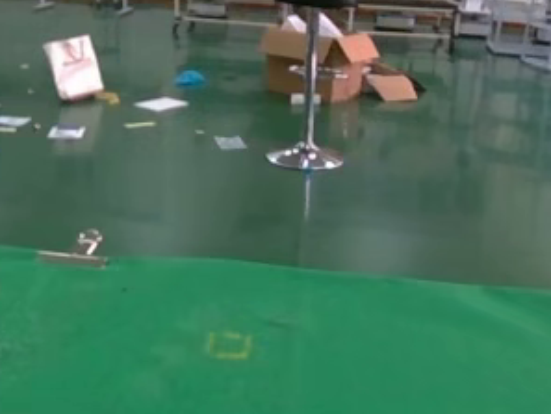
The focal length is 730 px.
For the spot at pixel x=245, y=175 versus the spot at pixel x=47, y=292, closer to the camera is the spot at pixel x=47, y=292.
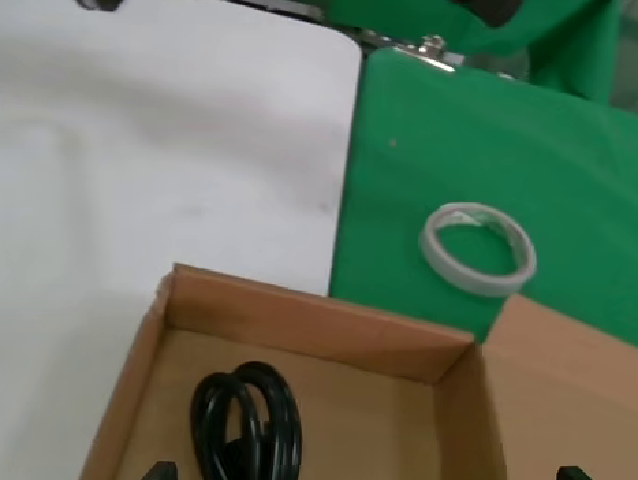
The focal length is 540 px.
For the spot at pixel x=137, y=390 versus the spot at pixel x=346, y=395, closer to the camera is the spot at pixel x=137, y=390.
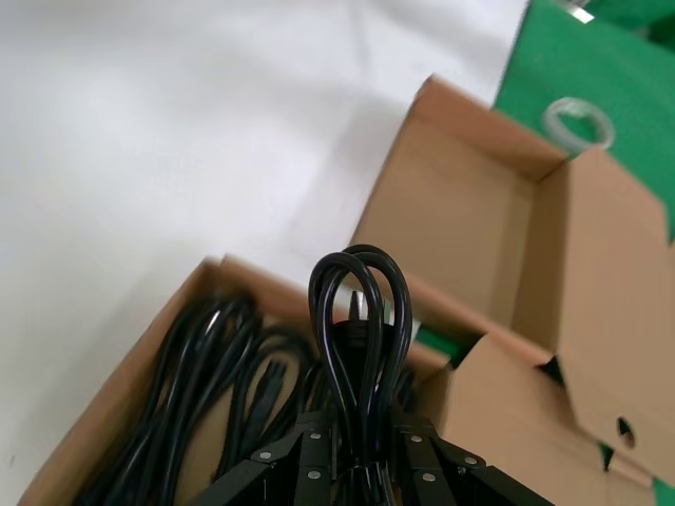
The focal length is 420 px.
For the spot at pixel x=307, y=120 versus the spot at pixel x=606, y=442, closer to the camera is the spot at pixel x=606, y=442.
